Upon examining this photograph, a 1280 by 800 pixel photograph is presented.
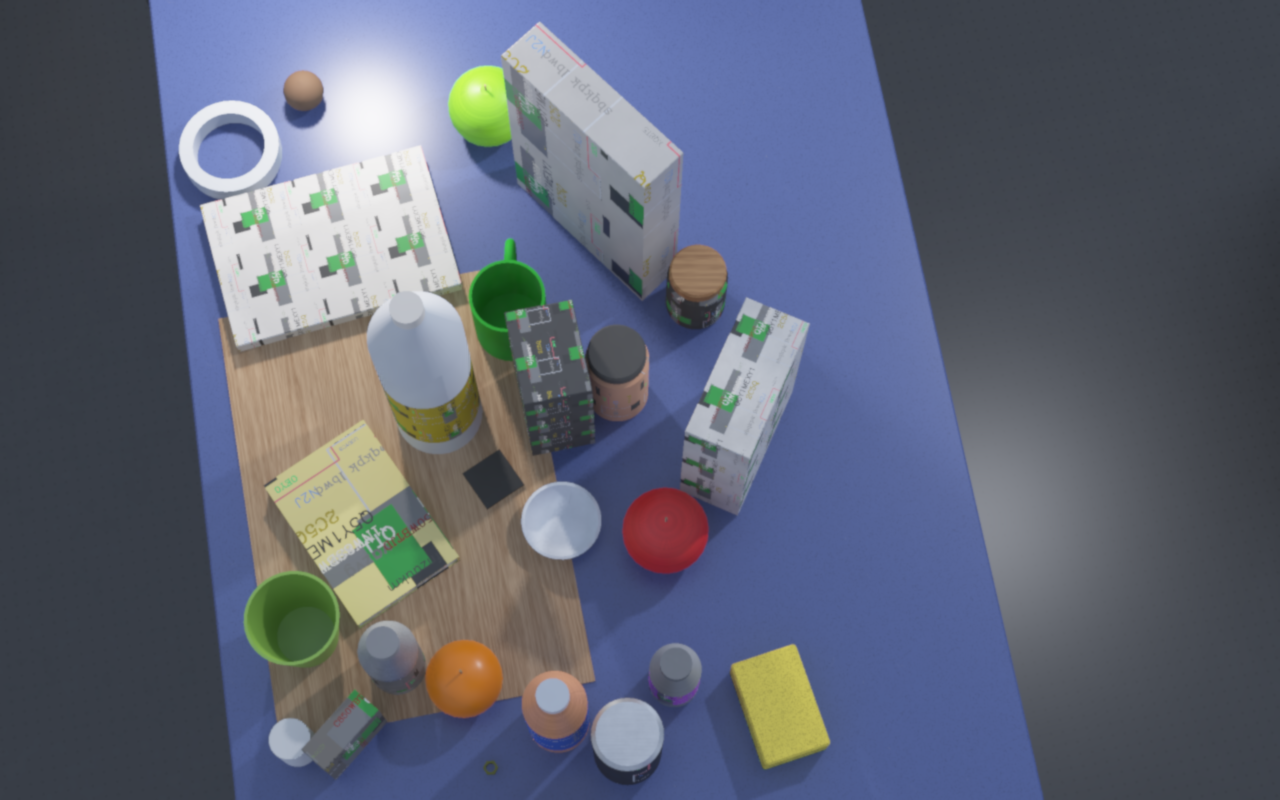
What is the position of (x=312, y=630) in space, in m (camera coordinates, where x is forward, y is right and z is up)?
(1.937, -0.321, -0.226)

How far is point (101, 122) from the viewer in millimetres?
3131

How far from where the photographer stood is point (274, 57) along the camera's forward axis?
2.131m

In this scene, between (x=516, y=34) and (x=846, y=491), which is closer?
(x=846, y=491)

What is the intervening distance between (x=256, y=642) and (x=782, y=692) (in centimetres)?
50.0

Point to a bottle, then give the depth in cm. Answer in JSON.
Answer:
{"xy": [556, 711], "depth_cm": 175.9}

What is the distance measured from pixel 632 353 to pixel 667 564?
0.678ft

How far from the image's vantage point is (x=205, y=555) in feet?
9.584

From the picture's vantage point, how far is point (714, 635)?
194.4 centimetres

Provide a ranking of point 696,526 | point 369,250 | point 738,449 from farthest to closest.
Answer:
point 369,250, point 696,526, point 738,449

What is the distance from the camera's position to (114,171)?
3105mm

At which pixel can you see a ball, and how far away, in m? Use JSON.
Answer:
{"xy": [303, 90], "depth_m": 2.075}

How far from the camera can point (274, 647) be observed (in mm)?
1913

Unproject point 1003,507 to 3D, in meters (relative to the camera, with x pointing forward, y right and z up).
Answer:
(2.949, 0.542, -0.160)

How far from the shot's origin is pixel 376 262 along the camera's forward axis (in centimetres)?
204.1

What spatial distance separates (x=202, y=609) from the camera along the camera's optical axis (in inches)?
114.05

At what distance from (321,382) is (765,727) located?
57.0 centimetres

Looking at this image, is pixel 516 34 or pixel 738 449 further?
pixel 516 34

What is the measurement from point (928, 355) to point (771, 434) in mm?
194
